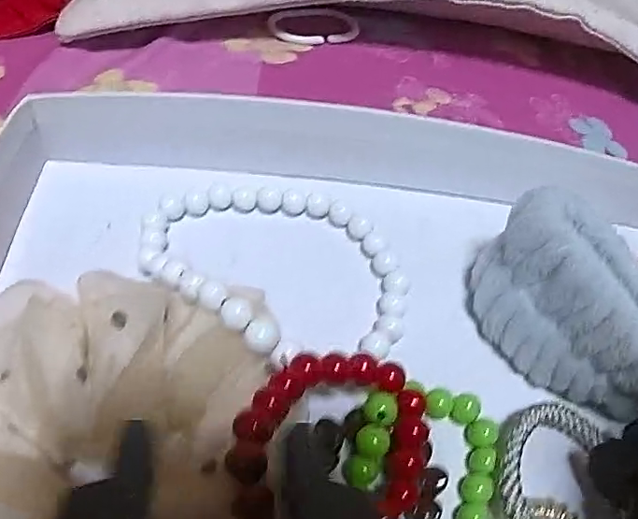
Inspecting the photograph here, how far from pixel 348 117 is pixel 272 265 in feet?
0.209

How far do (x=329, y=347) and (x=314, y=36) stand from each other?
193 mm

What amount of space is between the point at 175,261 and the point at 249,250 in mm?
28

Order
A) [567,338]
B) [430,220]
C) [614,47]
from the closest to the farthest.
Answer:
1. [567,338]
2. [430,220]
3. [614,47]

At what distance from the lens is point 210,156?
0.221 metres

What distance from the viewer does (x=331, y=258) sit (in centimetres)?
20.7

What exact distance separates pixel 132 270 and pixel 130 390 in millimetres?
68

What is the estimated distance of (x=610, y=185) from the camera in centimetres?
23.6

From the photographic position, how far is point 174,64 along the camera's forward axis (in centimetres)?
27.2

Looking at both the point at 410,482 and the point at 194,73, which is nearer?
the point at 410,482

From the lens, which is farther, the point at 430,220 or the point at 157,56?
the point at 157,56

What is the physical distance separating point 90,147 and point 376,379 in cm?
14.3

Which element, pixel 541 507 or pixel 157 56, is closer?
pixel 541 507

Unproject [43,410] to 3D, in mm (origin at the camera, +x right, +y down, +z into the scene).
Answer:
(-65, 36, 123)

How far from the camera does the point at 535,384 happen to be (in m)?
0.184

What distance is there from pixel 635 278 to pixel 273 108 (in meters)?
0.140

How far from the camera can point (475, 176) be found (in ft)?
0.765

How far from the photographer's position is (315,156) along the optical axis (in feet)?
0.736

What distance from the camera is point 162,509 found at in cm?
11.7

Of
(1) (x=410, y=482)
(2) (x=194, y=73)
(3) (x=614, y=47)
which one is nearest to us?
(1) (x=410, y=482)

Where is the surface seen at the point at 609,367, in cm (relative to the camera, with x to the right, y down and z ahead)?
(9.1, 3.1, 16.0)

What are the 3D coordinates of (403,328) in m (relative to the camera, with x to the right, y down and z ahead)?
(0.029, 0.023, 0.192)

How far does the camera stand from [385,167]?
9.03 inches
